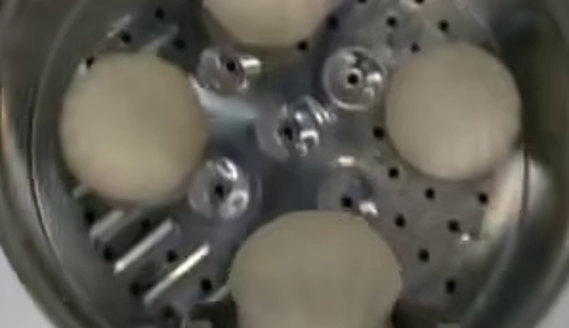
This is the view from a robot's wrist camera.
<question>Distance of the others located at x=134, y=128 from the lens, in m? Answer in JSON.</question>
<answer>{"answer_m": 0.307}</answer>
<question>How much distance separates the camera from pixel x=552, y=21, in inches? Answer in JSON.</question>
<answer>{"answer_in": 12.3}</answer>
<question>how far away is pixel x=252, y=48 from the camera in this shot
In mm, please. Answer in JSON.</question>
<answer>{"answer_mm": 371}</answer>
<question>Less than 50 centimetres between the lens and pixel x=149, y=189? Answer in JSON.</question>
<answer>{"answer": true}</answer>
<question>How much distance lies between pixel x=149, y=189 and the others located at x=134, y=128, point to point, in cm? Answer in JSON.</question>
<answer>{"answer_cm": 3.3}</answer>
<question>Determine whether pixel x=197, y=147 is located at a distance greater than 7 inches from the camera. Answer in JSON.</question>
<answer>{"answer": true}</answer>
